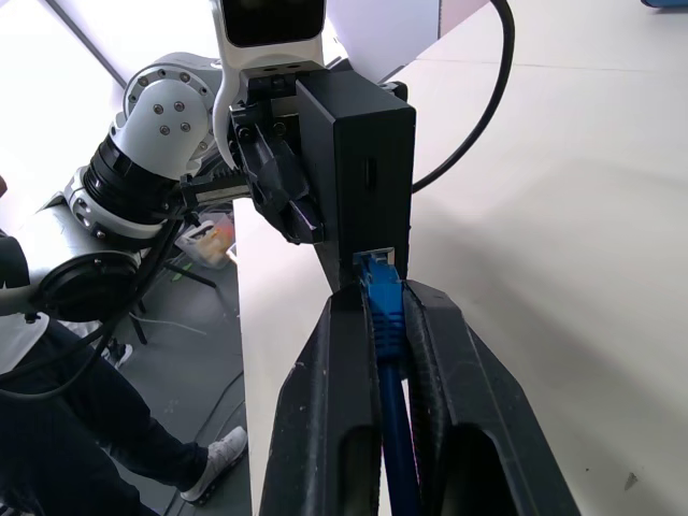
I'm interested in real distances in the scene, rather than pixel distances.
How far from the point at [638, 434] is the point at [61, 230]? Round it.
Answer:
about 0.31 metres
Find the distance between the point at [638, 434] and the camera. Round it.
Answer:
about 0.16 metres
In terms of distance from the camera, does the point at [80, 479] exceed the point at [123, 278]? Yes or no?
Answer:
yes
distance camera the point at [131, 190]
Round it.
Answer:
about 0.25 metres
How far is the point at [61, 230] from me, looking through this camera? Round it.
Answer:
about 0.26 metres
